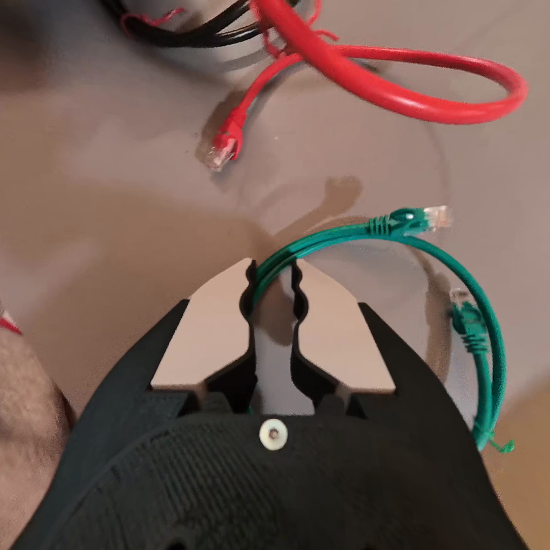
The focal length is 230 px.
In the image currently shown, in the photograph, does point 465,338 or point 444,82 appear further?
point 444,82

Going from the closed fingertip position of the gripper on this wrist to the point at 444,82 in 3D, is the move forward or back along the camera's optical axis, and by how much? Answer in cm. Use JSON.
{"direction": "forward", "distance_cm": 2.2}

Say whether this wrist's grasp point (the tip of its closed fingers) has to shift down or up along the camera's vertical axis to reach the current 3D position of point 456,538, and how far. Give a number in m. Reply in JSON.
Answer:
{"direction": "down", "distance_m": 0.051}

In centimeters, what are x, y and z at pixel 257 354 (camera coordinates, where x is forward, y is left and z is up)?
(14.7, 1.1, -5.1)

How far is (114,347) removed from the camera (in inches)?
5.53

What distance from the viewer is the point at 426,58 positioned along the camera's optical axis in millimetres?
145

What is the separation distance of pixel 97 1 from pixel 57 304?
0.657 ft

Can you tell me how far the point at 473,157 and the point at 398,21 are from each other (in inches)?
4.43

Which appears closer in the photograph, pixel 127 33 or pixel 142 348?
pixel 142 348

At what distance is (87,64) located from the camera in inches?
5.90

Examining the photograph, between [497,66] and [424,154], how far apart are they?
5.3 cm

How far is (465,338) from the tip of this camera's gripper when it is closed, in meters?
0.13

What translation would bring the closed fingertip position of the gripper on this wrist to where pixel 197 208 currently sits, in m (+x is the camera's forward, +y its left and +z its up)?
(0.004, 0.050, 0.036)

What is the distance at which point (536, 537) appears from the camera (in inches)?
5.95

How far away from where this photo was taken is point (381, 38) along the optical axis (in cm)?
16.6

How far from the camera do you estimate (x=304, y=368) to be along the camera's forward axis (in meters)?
0.07

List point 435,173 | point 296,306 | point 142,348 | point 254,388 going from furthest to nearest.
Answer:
point 435,173, point 254,388, point 296,306, point 142,348

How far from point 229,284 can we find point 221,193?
7.6 centimetres

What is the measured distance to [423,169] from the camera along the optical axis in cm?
16.3

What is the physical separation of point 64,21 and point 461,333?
1.079ft

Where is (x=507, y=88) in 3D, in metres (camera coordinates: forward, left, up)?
(0.105, -0.106, 0.085)

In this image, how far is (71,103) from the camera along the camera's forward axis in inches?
5.81

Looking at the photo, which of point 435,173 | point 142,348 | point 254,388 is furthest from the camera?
point 435,173

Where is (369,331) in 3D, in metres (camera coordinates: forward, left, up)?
(0.082, -0.034, -0.020)

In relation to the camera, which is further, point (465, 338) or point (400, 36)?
point (400, 36)

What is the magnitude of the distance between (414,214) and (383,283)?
1.89 inches

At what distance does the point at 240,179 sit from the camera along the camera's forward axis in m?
0.15
